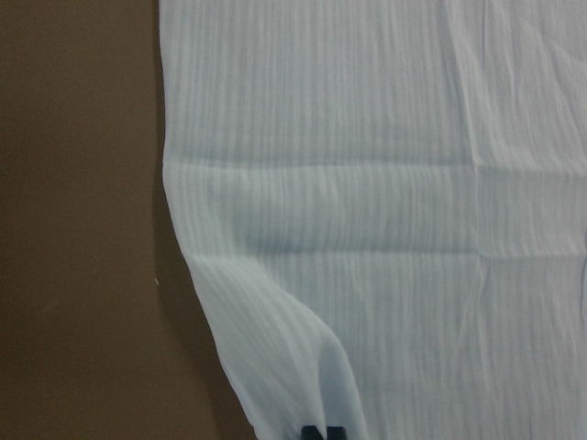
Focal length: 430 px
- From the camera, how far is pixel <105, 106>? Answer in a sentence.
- It's roughly 0.181 m from the lens.
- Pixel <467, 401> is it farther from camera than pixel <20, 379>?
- yes
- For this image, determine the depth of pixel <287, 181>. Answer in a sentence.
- It's roughly 0.188 m from the lens.
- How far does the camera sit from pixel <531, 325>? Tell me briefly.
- 0.197 m or so.
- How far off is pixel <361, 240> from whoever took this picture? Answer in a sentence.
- That's 0.189 m.
